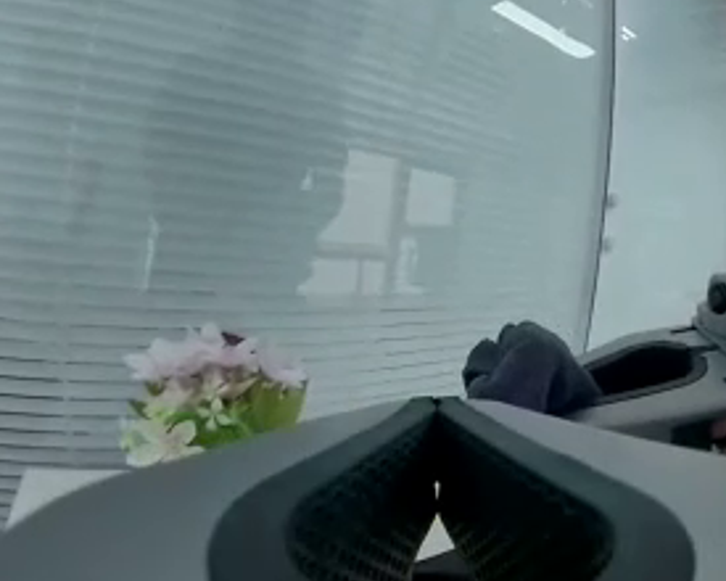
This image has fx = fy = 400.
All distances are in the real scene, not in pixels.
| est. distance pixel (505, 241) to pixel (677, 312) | 0.783 meters |
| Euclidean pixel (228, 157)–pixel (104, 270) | 0.188 meters |
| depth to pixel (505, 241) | 0.636 meters |
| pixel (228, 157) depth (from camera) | 0.442 meters |
